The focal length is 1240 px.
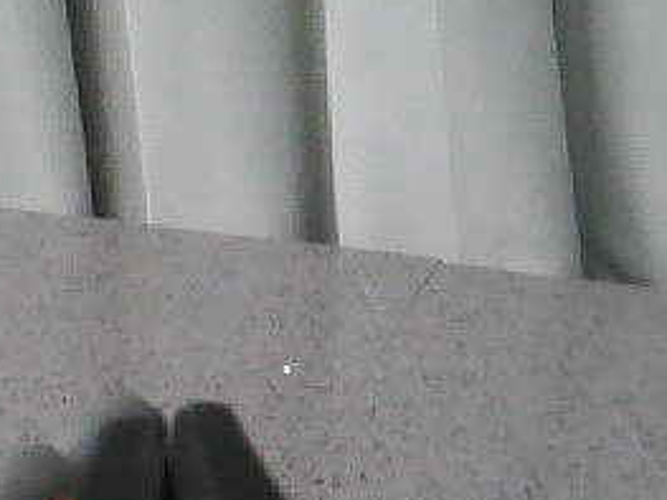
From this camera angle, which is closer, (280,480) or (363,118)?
(280,480)

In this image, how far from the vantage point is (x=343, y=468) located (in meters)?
0.50

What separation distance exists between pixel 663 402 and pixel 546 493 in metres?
0.09

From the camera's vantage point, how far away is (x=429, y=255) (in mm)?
698

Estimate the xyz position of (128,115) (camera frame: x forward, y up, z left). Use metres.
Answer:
(0.743, 0.081, 0.124)

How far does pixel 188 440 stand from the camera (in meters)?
0.10

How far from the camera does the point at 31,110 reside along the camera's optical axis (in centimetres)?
73.5

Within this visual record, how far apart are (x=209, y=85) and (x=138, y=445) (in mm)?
607

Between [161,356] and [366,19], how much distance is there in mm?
212

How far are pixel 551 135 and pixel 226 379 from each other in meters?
0.23

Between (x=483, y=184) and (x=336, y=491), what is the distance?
0.24 metres

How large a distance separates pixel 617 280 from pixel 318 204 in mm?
170

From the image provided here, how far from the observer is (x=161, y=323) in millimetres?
615

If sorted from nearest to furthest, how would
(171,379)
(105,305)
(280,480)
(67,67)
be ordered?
(280,480) < (171,379) < (105,305) < (67,67)

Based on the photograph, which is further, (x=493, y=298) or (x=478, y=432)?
(x=493, y=298)

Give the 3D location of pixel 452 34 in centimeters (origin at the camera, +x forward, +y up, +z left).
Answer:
(63.8, 11.0, -6.0)

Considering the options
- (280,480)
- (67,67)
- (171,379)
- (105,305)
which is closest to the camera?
(280,480)

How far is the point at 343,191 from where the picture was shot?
708mm

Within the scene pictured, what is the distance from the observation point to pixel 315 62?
2.325 ft

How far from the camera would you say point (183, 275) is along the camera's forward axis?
0.67m

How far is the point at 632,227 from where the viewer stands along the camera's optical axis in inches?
27.49

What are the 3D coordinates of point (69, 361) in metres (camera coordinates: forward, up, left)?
(0.580, -0.053, 0.124)
